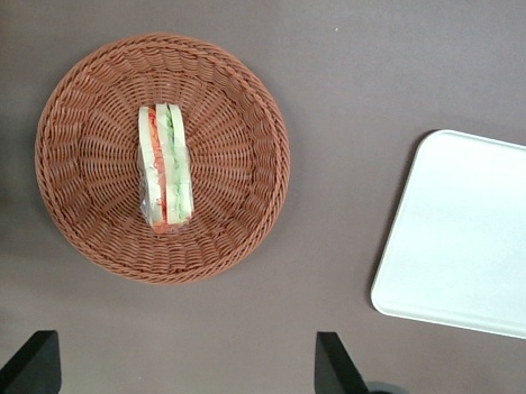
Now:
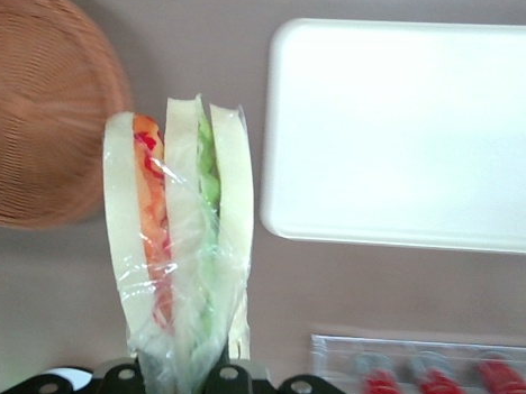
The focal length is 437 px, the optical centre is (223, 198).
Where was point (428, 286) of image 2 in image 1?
[493, 369]
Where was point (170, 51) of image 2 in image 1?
[324, 134]
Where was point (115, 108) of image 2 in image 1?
[281, 183]
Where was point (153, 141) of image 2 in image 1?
moved
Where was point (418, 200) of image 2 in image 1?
[502, 294]
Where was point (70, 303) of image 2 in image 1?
[154, 356]
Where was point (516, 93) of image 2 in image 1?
out of view
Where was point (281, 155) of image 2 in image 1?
[398, 241]
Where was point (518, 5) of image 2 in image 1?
out of view
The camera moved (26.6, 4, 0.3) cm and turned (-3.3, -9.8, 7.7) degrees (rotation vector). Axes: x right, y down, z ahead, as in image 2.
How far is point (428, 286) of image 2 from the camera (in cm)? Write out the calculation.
In image 1: (493, 369)
Lens distortion: small
Corrected for the turn = (493, 369) rotated by (3.3, 9.8, -7.7) degrees = (625, 315)
Parallax in x = 625 - 428 = 197 px
Pixels from centre = 625 - 223 = 402 px
Depth = (focal length * move right - pixels from centre * move ahead) / parallax = (437 * 26.6 - 402 * 0.3) / 197 = (11624.2 - 120.6) / 197 = 11503.6 / 197 = 58.4 cm
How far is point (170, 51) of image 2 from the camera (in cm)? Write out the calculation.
In image 1: (324, 134)
Lens distortion: small
Corrected for the turn = (324, 134) rotated by (3.3, 9.8, -7.7) degrees = (396, 85)
Parallax in x = 396 - 170 = 226 px
Pixels from centre = 396 - 223 = 173 px
Depth = (focal length * move right - pixels from centre * move ahead) / parallax = (437 * 26.6 - 173 * 0.3) / 226 = (11624.2 - 51.9) / 226 = 11572.3 / 226 = 51.2 cm
